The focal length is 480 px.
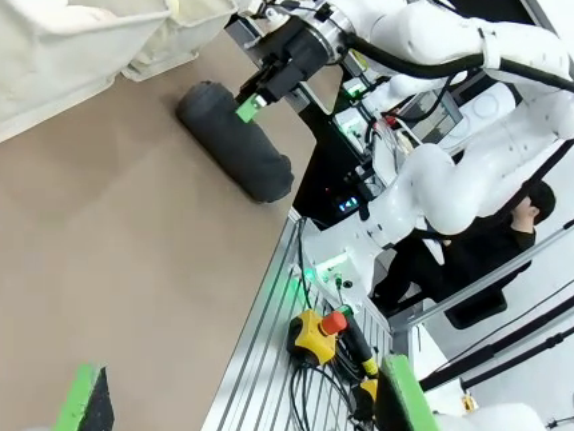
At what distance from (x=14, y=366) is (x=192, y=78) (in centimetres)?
62.7

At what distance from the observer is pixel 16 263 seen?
0.338 metres

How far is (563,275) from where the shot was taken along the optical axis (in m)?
2.706

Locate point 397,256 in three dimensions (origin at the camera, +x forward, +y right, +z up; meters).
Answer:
(2.494, 0.580, -0.212)

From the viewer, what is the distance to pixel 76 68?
1.351ft

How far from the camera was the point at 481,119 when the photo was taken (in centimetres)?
408.4

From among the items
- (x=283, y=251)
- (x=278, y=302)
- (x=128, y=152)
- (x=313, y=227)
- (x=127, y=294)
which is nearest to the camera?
(x=127, y=294)

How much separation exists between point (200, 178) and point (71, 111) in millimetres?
203

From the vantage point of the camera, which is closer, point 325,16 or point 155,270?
point 155,270

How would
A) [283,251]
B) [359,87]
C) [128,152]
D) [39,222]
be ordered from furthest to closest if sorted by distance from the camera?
[359,87], [283,251], [128,152], [39,222]

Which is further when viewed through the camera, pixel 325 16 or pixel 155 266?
pixel 325 16

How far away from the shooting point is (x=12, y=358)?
11.49 inches

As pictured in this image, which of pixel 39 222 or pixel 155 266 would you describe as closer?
pixel 39 222

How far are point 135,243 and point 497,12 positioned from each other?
4.189 meters

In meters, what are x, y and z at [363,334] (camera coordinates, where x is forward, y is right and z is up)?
(1.111, 0.184, -0.277)

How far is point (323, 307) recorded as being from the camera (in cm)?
104.2

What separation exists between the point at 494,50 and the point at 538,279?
8.817ft

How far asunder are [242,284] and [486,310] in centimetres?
236.0

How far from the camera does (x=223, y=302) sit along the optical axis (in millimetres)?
531

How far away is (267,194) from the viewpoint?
28.11 inches

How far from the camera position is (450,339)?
2798 millimetres

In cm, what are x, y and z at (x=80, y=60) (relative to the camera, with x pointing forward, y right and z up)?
(39.9, -18.5, 14.4)

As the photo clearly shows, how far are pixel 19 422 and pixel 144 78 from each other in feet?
1.720
